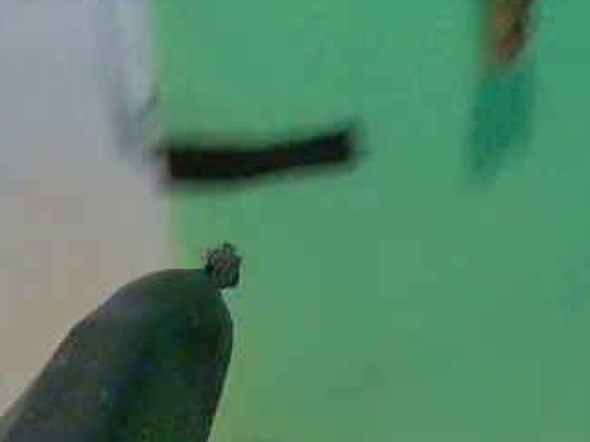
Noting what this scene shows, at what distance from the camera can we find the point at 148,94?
0.736 ft

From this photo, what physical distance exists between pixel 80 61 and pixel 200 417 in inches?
6.03

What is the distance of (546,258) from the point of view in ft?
0.880

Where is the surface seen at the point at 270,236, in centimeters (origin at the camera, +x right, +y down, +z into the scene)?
(-0.8, 0.5, 25.5)

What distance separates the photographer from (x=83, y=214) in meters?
0.250

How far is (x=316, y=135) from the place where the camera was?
23.2 cm

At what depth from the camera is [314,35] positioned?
212 mm

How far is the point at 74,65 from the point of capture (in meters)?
0.219

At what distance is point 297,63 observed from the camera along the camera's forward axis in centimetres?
21.7

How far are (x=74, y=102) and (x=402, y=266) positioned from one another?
0.121 m

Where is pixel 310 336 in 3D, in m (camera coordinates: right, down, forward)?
(0.007, 0.043, 0.285)

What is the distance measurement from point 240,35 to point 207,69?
1.4 cm

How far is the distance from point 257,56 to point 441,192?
0.077m

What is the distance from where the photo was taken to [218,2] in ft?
0.676

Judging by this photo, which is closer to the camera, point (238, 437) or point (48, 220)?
point (48, 220)

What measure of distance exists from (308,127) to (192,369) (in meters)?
0.152

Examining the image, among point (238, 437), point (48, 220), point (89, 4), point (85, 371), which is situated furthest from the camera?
point (238, 437)

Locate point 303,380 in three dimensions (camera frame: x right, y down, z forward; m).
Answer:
(0.004, 0.063, 0.300)

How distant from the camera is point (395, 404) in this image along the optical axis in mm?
313

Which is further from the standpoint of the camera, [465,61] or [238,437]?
[238,437]

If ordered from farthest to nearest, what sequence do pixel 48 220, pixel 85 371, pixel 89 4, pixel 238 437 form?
pixel 238 437 > pixel 48 220 > pixel 89 4 > pixel 85 371

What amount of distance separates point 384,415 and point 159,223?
0.433 feet

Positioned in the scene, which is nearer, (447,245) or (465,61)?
(465,61)
